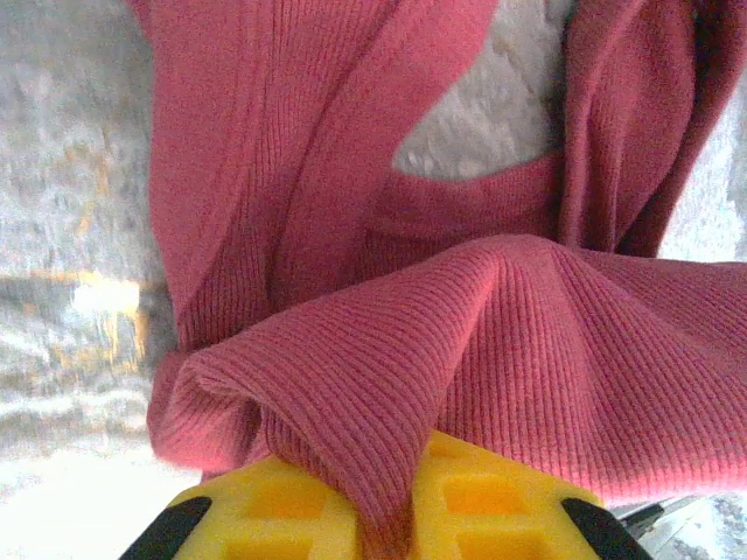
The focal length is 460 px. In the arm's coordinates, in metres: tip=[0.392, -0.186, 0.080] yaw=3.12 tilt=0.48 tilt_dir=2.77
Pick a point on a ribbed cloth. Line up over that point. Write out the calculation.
Ribbed cloth: at (592, 366)
Where the gripper would land: (294, 289)
Offset right in the image ≈ 0.049 m
Offset up in the image ≈ 0.008 m (measured in the arm's xy plane; from this camera angle, the point appears below the landing spot)
Image right, in the arm's axes = (cos(yaw), sin(yaw)) = (cos(3.12), sin(3.12)) = (-1.000, 0.022)
Image up, in the arm's axes = (-sin(yaw), cos(yaw)) = (-0.022, -1.000)
Move = offset right × image right + offset up × image up = 0.049 × (-1.000, 0.022) + 0.008 × (-0.022, -1.000) = (-0.049, -0.007) m
Target = tip + move = (0.392, -0.186) + (-0.049, -0.007) = (0.343, -0.193) m
Length of the move = √((-0.049)² + (-0.007)²) = 0.049 m
Lined up before the move (within 0.02 m)? 0.049 ≥ 0.02, so no
